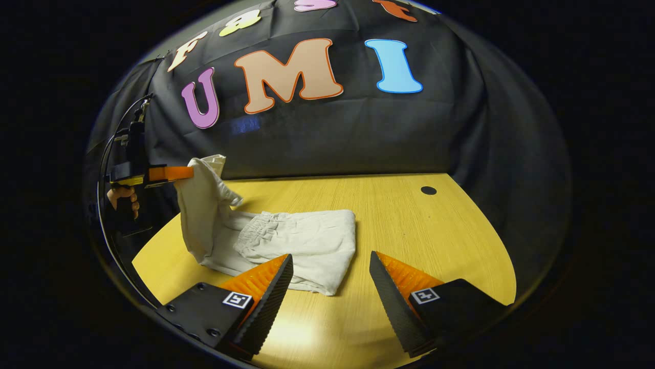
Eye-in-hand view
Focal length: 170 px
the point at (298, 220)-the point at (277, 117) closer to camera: the point at (298, 220)
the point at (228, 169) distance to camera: 705 millimeters
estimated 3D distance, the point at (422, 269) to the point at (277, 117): 665 millimeters
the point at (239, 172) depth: 710 millimeters
